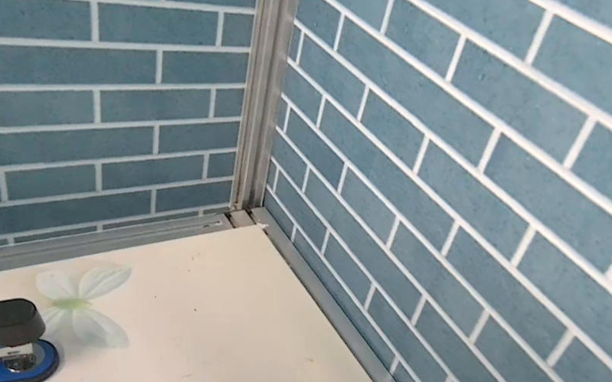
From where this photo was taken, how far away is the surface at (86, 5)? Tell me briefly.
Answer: 51.4 centimetres.
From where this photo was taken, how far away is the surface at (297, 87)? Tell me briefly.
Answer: 61.3 centimetres.
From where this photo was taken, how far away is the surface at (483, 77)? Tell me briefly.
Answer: 39.3 centimetres.
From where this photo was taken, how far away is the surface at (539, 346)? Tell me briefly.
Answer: 37.2 centimetres.
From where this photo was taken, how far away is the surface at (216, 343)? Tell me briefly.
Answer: 49.5 centimetres.
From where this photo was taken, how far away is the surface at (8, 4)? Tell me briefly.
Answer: 48.4 centimetres.
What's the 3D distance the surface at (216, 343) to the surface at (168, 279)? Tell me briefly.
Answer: They're about 9.4 centimetres apart.
